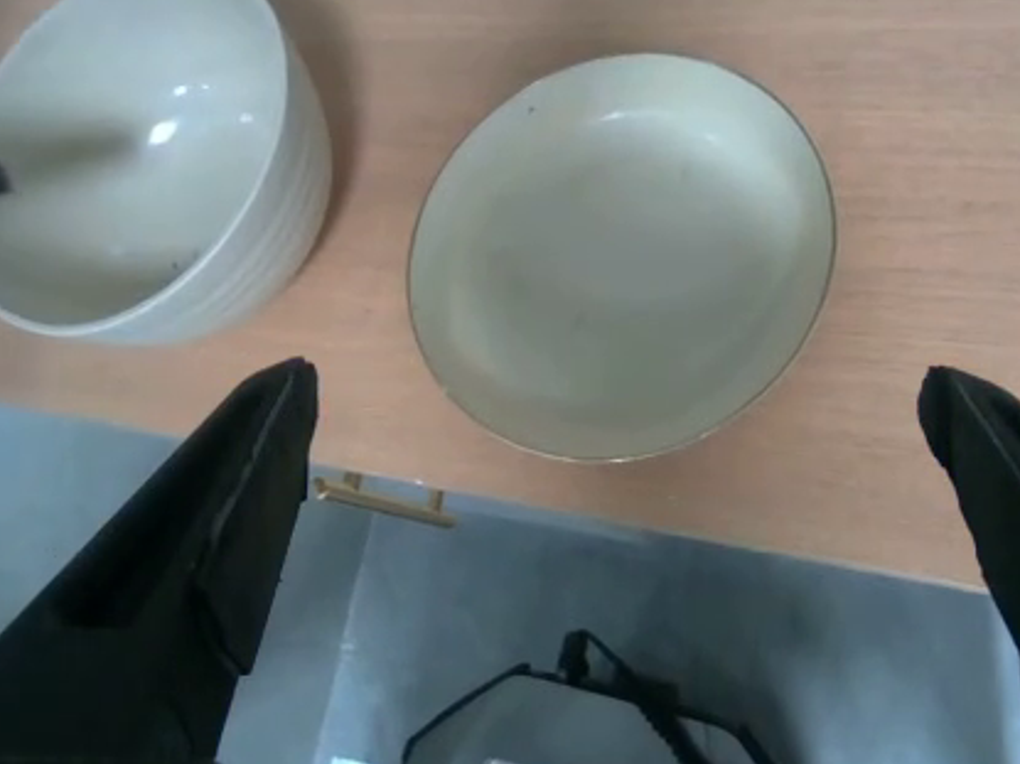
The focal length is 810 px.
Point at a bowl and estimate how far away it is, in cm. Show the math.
Location: (623, 268)
Edge pixels: (466, 412), (778, 101)
Apparent size = √((778 − 466)² + (412 − 101)²) = 441 px
True size ≈ 15.3 cm
Depth = focal length × true size / apparent size = 810 × 15.3 / 441 = 28.1 cm
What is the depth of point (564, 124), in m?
0.325
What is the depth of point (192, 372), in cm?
34.3
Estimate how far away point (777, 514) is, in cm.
25.5
